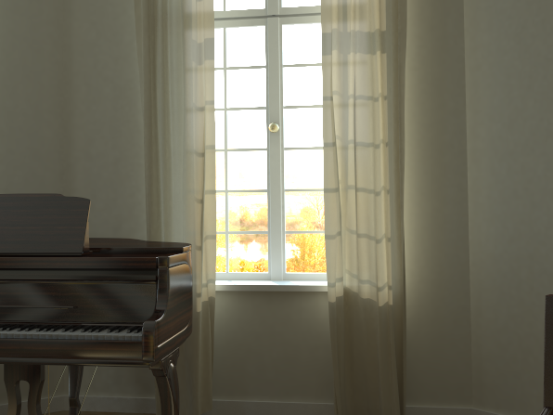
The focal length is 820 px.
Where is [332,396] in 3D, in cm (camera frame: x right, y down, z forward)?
(36, 122, 538)

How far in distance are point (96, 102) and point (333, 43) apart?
5.43ft

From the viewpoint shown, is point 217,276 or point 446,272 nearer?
point 446,272

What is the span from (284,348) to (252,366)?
241 millimetres

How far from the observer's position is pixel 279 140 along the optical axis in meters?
5.71

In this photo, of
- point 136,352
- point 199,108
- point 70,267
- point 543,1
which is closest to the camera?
point 136,352

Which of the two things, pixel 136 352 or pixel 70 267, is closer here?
pixel 136 352

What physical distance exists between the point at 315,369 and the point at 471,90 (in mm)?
2038

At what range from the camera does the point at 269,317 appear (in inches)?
214

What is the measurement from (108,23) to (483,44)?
248 centimetres

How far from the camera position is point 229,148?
578 centimetres

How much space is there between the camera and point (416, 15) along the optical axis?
5324 mm

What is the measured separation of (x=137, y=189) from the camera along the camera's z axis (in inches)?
218

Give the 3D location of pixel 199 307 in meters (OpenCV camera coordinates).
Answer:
(-0.49, 0.63, 5.19)

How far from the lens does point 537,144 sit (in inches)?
193

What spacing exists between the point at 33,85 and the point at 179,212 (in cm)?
133

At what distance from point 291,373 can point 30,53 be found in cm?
276

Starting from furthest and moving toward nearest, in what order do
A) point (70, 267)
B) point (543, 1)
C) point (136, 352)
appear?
point (543, 1), point (70, 267), point (136, 352)

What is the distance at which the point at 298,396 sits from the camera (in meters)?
5.41

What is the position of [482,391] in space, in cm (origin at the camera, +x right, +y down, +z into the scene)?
(127, 113, 523)

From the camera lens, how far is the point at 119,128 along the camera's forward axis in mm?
5543

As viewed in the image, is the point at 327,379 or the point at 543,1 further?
the point at 327,379

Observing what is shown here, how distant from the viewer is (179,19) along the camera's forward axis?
5322 mm
